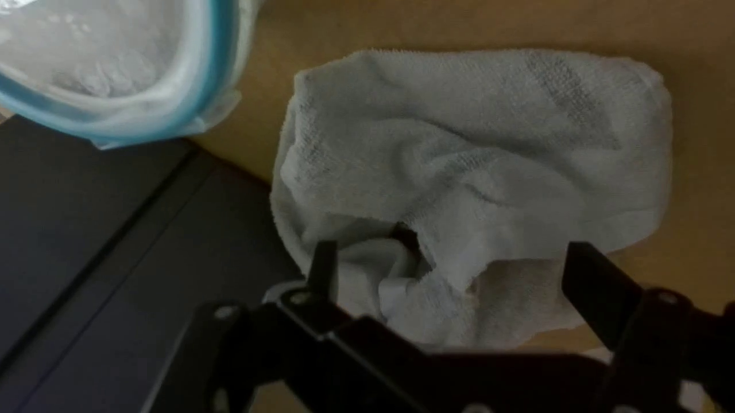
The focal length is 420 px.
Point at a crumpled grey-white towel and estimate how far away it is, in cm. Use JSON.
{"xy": [471, 149], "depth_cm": 18.0}
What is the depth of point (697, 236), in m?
0.220
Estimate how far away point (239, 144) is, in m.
0.268
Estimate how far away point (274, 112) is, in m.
0.240
